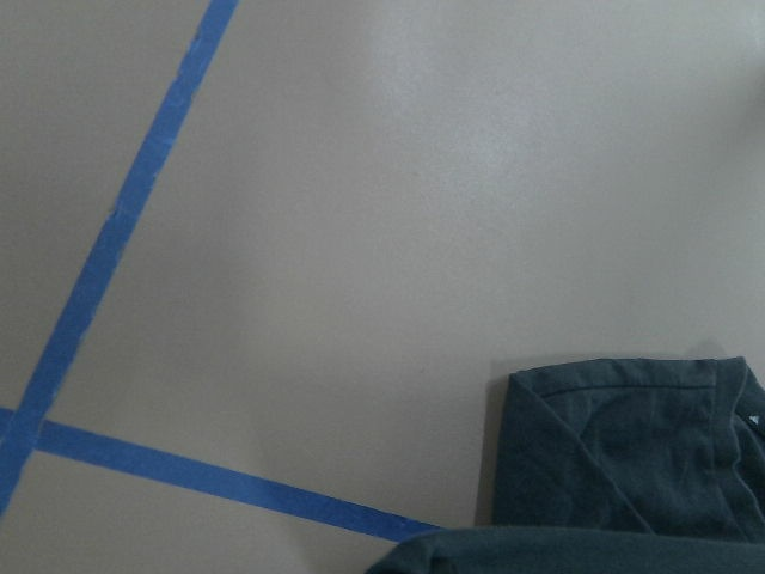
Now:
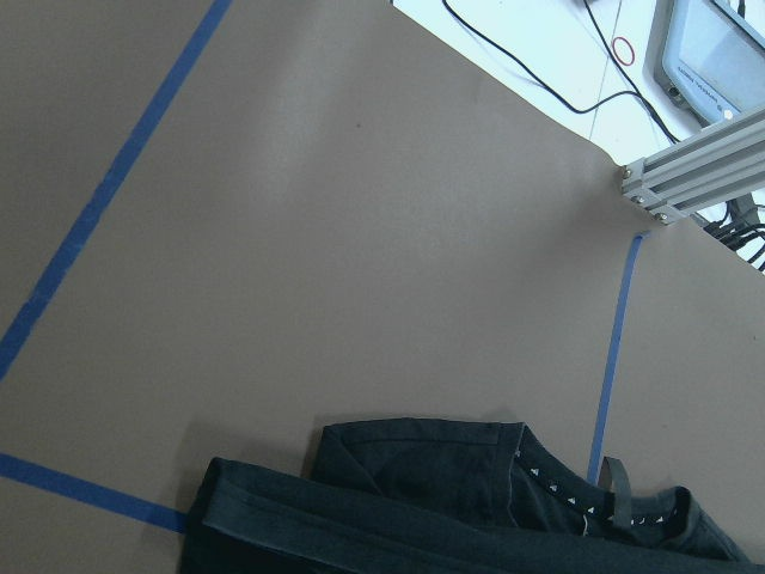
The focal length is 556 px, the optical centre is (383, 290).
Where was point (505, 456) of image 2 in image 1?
[724, 401]
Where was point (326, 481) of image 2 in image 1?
[519, 446]
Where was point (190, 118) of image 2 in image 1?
out of view
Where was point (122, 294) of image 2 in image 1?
[233, 206]
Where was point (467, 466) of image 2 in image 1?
[682, 417]
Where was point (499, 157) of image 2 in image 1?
[665, 21]
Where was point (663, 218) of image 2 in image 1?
out of view
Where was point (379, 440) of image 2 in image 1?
[576, 389]
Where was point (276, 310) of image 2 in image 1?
[429, 223]
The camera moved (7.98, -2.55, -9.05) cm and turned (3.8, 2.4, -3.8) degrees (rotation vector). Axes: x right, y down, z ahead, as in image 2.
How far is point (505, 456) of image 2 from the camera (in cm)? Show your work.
Same point in image 1: (724, 401)
Lens distortion: small
Without the rotation = (724, 401) rotated by (-3.8, -2.4, 3.8) degrees = (689, 458)
Shift in x = 689 − 505 = 184 px
Pixels from centre = 689 − 383 = 306 px
Depth = (focal length × move right − pixels from centre × move ahead) ÷ shift = (556 × 7.98 − 306 × (-9.05)) ÷ 184 = (4436.88 − (-2769.3)) ÷ 184 = 7206.18 ÷ 184 = 39.2 cm
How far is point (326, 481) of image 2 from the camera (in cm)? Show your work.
Same point in image 1: (519, 446)
Lens distortion: small
Without the rotation = (519, 446) rotated by (-3.8, -2.4, 3.8) degrees = (485, 493)
Shift in x = 485 − 326 = 159 px
Pixels from centre = 485 − 383 = 102 px
Depth = (focal length × move right − pixels from centre × move ahead) ÷ shift = (556 × 7.98 − 102 × (-9.05)) ÷ 159 = (4436.88 − (-923.1)) ÷ 159 = 5359.98 ÷ 159 = 33.7 cm
